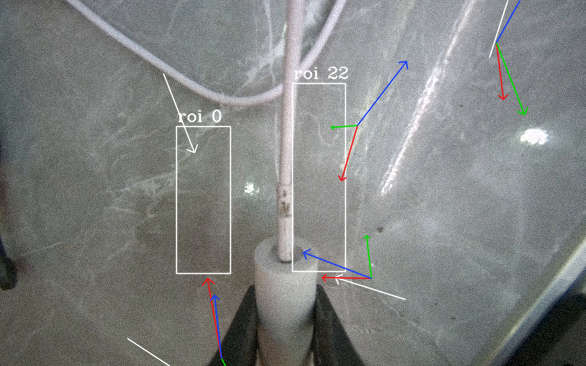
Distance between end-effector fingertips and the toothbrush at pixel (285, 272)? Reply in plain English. Right now, the toothbrush at pixel (285, 272) is 3.5 cm from the gripper tips.
